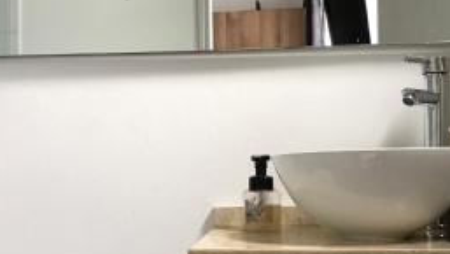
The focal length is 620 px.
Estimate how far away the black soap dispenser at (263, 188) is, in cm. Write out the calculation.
Endpoints: (262, 154), (261, 230)
Actual size ≈ 13.6 cm
Size in the image = √((262 − 261)² + (230 − 154)²) = 76 px
Distance = focal length × actual size / size in the image = 620 × 13.6 / 76 = 110.9 cm
